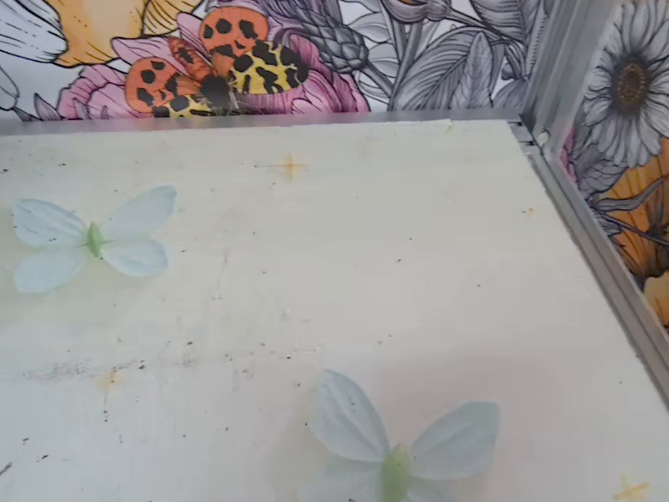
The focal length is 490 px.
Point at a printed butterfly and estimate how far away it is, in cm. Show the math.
Pixel: (242, 65)
Edges: (126, 98), (272, 42)
Apparent span = sqrt((272 - 126)**2 + (98 - 42)**2) = 156 px
Actual span ~ 13.4 cm
Distance from the camera = focal length * actual span / apparent span = 490 * 13.4 / 156 = 42.1 cm
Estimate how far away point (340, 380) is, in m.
0.278
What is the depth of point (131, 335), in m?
0.283
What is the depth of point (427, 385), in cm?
28.1
